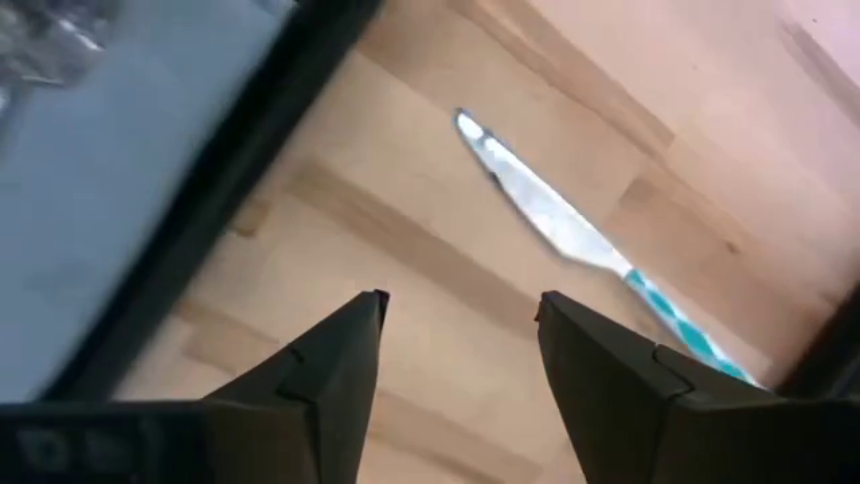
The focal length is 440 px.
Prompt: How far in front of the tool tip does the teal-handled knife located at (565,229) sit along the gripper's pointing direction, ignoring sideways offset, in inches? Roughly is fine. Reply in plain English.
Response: The axial distance from the jaws to the teal-handled knife located at (565,229) is 4 in.

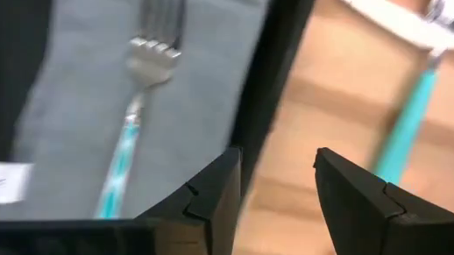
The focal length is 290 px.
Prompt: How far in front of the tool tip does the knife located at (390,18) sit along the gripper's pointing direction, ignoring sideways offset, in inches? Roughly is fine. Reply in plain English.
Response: The axial distance from the jaws to the knife located at (390,18) is 5 in.

